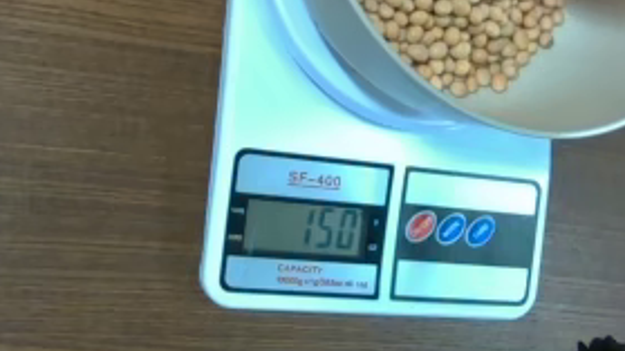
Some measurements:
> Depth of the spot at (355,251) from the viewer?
around 0.300m
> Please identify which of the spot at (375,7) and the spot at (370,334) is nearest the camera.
the spot at (375,7)
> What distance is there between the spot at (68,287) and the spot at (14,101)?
around 0.074m
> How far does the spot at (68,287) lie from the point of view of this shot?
around 0.274m
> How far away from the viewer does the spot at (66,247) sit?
around 0.274m
